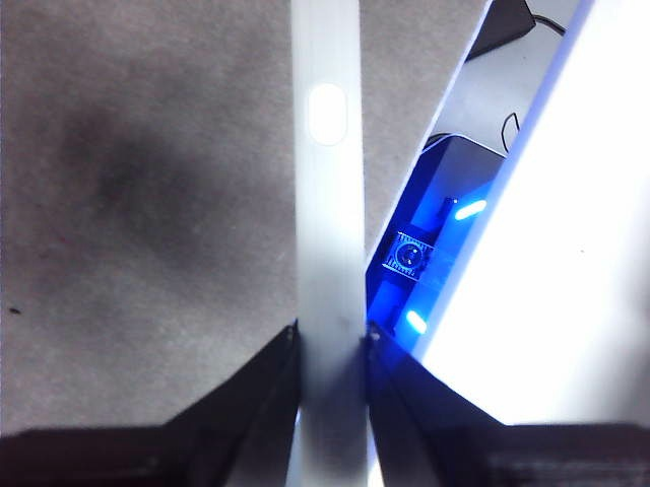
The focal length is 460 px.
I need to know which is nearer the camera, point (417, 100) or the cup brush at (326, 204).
The cup brush at (326, 204), by the look of it.
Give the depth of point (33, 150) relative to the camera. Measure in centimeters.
23.4 centimeters, roughly.
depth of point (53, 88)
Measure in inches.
Point (53, 88) sits about 9.2 inches away.
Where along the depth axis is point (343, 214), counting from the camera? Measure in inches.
Depth: 4.6 inches.
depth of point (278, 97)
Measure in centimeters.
That's 24.4 centimeters.
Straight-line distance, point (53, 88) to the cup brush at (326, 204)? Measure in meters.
Somewhere around 0.196 meters.
